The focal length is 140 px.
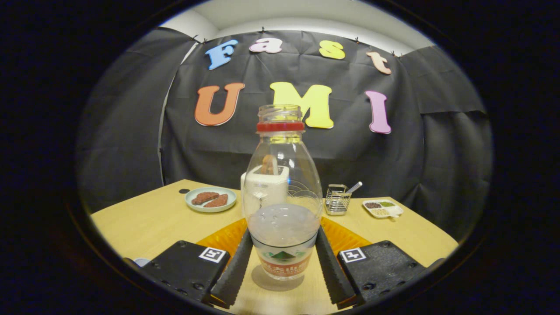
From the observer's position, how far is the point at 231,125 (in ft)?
2.31

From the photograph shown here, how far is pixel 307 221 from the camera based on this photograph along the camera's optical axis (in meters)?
0.09

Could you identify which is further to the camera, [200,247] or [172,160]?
[172,160]

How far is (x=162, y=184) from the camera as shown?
0.71 meters

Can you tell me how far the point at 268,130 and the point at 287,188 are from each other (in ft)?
0.14

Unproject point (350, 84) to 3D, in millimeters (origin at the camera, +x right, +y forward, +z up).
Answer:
(390, 656, 529)

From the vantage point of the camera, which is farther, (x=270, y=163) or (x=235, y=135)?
(x=235, y=135)

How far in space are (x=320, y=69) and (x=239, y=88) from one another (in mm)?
495

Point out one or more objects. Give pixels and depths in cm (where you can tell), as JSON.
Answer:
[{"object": "bottle", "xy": [283, 197], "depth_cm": 8.6}, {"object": "orange coaster", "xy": [345, 236], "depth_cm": 9.1}, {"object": "white toaster", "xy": [265, 186], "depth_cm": 8.7}, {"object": "counter", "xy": [144, 223]}, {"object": "divided tray", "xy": [383, 208], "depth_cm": 41.8}]

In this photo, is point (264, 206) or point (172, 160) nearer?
point (264, 206)

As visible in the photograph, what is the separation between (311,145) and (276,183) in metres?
0.62

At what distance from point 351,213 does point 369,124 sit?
1.756 ft

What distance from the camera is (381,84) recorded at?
0.63m

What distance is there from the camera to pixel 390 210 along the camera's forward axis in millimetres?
395

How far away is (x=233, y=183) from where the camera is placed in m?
0.72

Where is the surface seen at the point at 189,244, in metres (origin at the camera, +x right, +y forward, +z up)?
(-0.062, 0.064, -0.062)

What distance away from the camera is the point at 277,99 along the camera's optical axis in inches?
27.06

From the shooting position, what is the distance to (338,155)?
670 millimetres
